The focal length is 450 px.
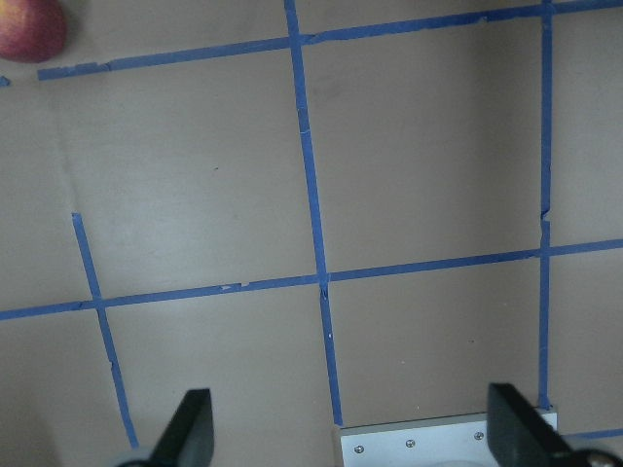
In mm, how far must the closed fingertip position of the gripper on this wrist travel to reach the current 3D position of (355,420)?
413

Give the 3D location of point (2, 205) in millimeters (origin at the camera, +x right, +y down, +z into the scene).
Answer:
(-323, -29, 468)

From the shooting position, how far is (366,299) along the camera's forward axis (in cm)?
49.6

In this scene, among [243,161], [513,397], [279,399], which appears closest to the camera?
[513,397]

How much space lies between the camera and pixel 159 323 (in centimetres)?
50.4

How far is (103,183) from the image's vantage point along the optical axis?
46.2 cm

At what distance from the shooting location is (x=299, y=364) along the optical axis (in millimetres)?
517

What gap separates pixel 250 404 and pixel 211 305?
13.2cm

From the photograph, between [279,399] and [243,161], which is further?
[279,399]

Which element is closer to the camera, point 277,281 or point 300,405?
point 277,281

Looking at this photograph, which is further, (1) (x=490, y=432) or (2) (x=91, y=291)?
(2) (x=91, y=291)

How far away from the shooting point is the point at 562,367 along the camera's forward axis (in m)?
0.52

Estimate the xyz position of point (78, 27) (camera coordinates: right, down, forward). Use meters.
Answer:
(-0.221, -0.194, 0.424)

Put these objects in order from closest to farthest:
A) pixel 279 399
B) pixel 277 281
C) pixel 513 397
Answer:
pixel 513 397, pixel 277 281, pixel 279 399

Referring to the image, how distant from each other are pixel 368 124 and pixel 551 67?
0.18 metres

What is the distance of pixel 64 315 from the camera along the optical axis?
50.1 cm

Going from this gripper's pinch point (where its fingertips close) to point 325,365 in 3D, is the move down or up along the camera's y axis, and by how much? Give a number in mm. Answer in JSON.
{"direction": "down", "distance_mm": 93}

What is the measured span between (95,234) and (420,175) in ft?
1.12

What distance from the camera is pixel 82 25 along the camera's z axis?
0.42m

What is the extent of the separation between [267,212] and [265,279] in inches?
2.94

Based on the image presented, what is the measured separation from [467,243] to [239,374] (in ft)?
0.96

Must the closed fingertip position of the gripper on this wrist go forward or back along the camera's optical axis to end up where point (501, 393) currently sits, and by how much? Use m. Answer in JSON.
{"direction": "back", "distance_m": 0.025}

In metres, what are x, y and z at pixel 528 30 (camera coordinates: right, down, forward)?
(0.202, -0.192, 0.426)

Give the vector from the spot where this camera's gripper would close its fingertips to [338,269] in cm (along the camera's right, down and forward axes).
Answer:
(1.5, -1.8, 32.7)

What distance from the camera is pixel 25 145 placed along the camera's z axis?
0.45 meters

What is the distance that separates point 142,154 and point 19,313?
9.17 inches

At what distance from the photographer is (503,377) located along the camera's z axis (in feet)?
1.71
